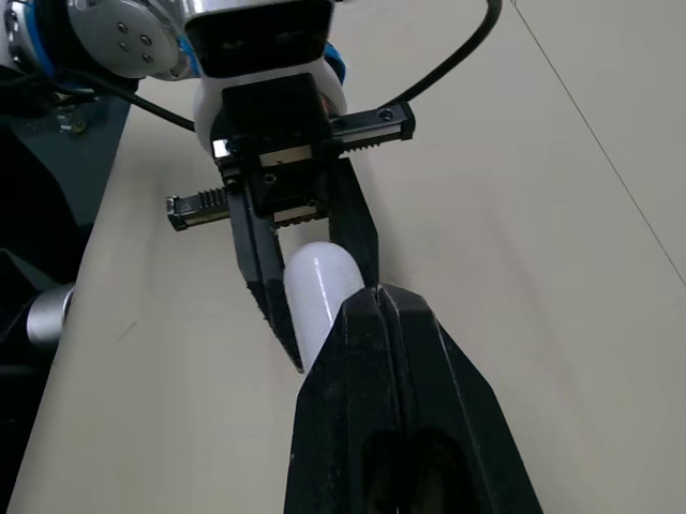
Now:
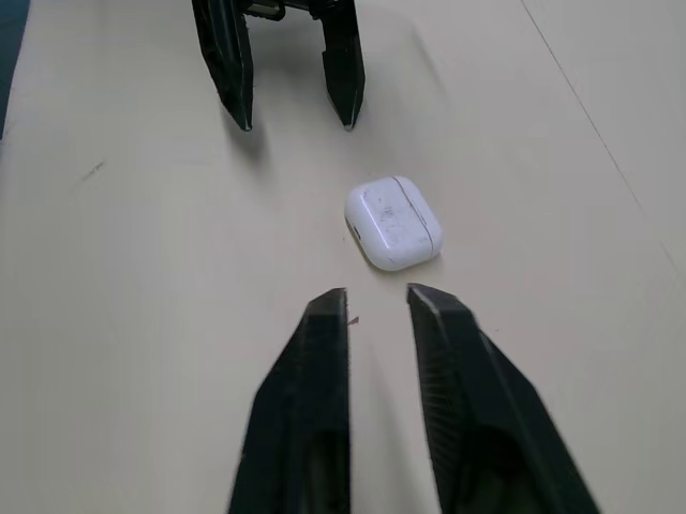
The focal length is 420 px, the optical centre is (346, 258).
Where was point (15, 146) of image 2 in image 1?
[95, 303]
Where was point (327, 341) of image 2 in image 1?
on the gripper
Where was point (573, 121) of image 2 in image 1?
[613, 219]
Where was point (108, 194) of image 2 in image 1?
[151, 341]
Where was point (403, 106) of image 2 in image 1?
[412, 230]
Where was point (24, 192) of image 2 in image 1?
[95, 342]
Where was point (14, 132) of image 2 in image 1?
[96, 291]
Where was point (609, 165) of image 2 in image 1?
[657, 270]
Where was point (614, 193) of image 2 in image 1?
[661, 305]
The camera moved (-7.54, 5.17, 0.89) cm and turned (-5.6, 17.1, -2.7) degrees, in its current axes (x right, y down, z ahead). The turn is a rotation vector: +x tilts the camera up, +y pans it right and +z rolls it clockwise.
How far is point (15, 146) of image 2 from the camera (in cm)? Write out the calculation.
Same point in image 1: (95, 303)
Lens distortion: small
Corrected for the turn = (95, 303) rotated by (5.6, -17.1, 2.7) degrees = (-119, 250)
Parallax in x = -119 − 15 = -134 px
Pixels from centre = -119 − 346 = -465 px
Depth = (focal length × move right − pixels from centre × move ahead) / parallax = (420 × (-7.54) − (-465) × 0.89) / (-134) = (-3166.8 − (-413.85)) / (-134) = -2752.95 / (-134) = 20.5 cm
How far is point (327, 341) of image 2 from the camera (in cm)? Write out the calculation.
Same point in image 1: it moves with the camera, so can't triangulate
Estimated depth ≈ 7.2 cm
